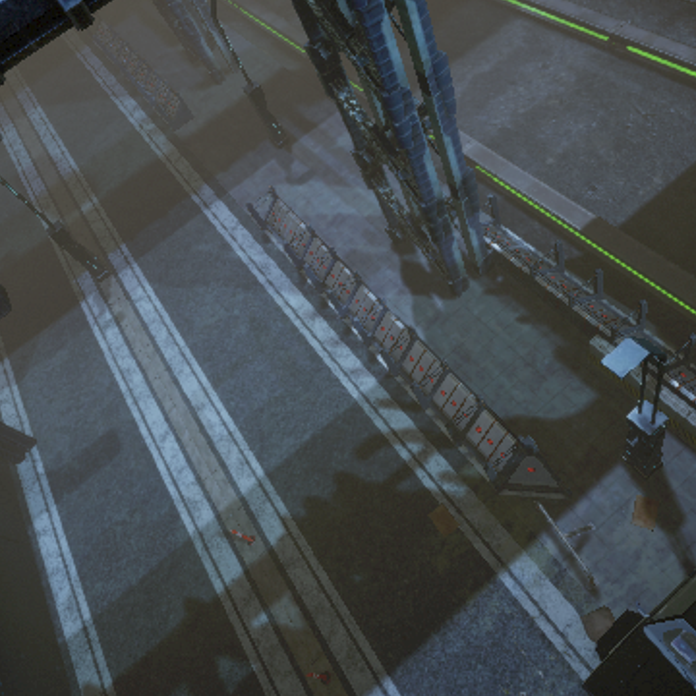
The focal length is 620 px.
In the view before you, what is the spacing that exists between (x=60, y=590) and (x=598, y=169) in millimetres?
18268

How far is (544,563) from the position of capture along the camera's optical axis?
1254 centimetres

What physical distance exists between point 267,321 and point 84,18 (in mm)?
10871

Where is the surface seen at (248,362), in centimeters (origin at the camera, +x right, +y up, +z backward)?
(-273, -30, -1722)

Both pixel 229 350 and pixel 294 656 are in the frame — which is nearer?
pixel 294 656

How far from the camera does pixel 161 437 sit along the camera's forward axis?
17.0 metres

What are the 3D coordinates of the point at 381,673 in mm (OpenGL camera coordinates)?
(666, -6155, -12642)

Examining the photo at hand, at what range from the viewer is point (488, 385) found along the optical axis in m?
14.6

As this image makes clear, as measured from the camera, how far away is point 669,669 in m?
9.60

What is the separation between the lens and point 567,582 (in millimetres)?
12262

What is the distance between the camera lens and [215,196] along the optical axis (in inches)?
831

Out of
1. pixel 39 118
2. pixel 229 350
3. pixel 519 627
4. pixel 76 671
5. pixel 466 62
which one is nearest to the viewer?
pixel 519 627

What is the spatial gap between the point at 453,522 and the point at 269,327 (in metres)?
7.39

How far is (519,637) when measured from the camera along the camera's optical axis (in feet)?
39.8

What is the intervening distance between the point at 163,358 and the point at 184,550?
5.63 m

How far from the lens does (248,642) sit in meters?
13.8

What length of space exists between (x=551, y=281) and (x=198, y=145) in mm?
14941

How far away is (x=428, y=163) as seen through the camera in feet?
39.7

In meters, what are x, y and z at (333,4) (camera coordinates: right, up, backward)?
(-0.25, 5.85, -9.92)

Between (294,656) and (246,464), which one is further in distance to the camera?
(246,464)

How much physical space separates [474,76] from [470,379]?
495 inches

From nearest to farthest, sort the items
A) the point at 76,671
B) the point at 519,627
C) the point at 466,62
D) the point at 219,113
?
the point at 519,627
the point at 76,671
the point at 466,62
the point at 219,113
